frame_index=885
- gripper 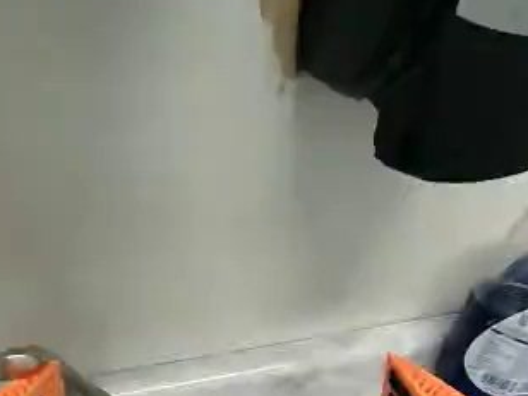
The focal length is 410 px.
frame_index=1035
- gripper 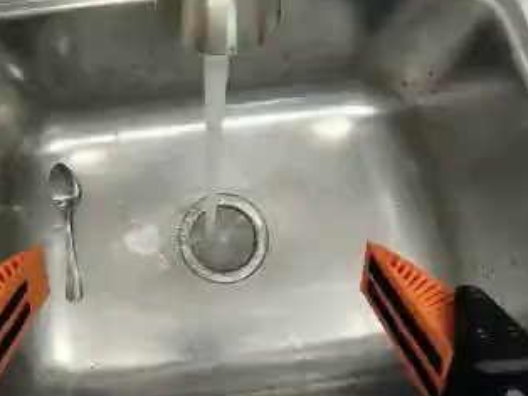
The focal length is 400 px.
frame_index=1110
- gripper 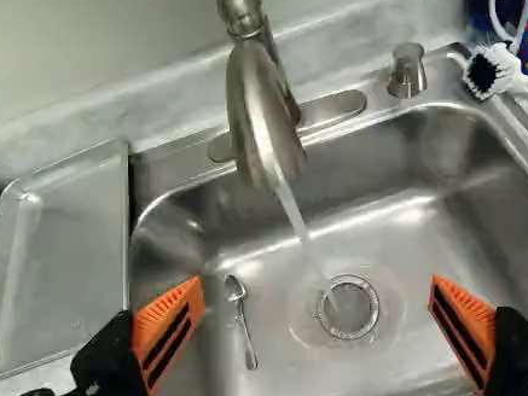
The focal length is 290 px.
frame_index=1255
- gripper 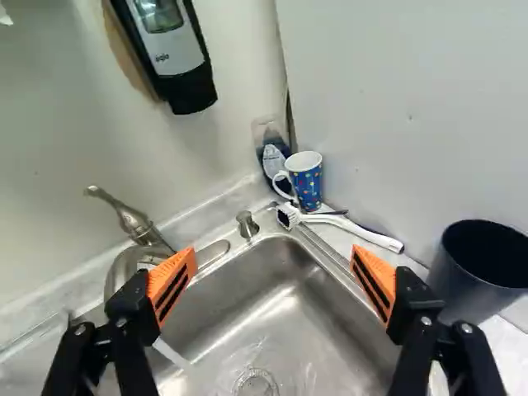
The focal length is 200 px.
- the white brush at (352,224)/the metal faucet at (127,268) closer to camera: the metal faucet
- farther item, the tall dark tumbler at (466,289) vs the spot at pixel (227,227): the spot at pixel (227,227)
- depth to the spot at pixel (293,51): 38.7cm
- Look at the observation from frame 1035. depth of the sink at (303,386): 47.9cm
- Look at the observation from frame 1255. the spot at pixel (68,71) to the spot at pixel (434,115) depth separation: 6.4cm
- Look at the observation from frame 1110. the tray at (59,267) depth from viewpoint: 46.2cm
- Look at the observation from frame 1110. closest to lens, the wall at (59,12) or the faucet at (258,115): the faucet
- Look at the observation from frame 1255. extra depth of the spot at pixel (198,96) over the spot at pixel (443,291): 10.5cm
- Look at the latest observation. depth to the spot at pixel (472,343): 9.1cm
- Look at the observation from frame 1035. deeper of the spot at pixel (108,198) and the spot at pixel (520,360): the spot at pixel (108,198)
